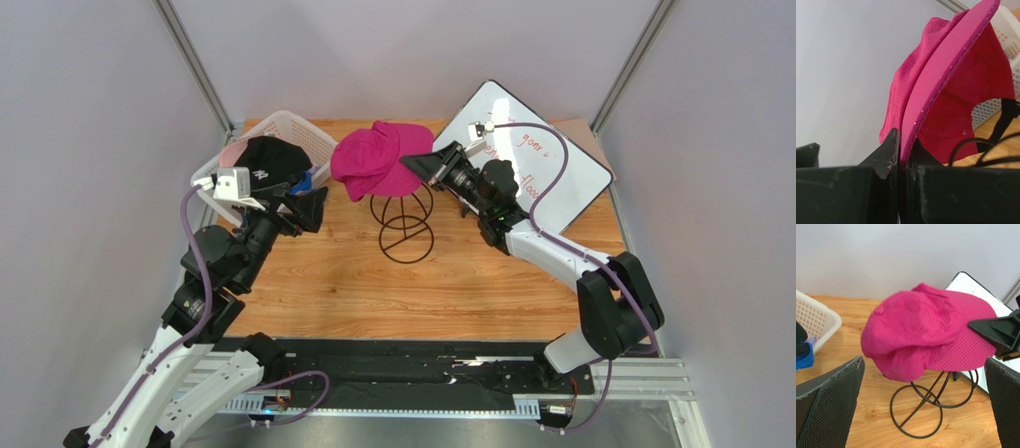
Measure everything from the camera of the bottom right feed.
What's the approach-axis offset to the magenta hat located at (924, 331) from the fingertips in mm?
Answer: 116mm
